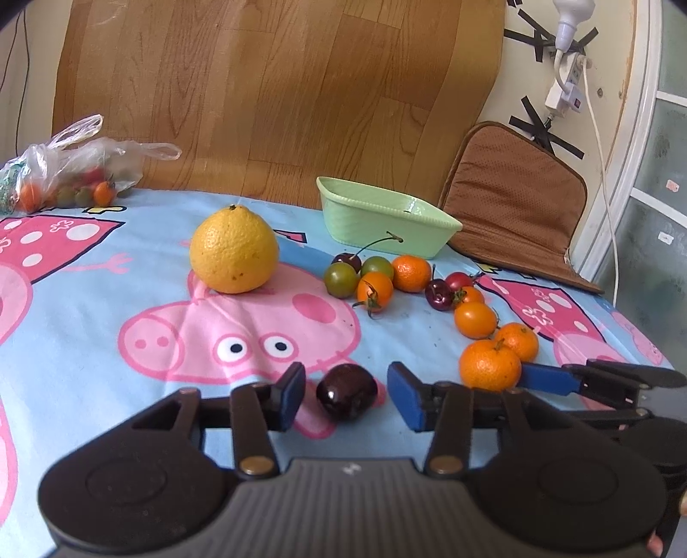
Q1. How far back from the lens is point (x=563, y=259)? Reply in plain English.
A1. Point (x=563, y=259) sits 0.61 metres from the camera.

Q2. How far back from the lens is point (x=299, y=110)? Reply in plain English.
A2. Point (x=299, y=110) sits 0.41 metres from the camera.

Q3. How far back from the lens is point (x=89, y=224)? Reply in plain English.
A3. Point (x=89, y=224) sits 0.25 metres from the camera.

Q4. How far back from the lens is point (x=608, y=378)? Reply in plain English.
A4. Point (x=608, y=378) sits 0.15 metres from the camera.

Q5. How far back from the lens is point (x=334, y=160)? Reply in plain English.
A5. Point (x=334, y=160) sits 0.48 metres from the camera.

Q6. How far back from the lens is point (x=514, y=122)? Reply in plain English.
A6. Point (x=514, y=122) sits 0.47 metres from the camera.

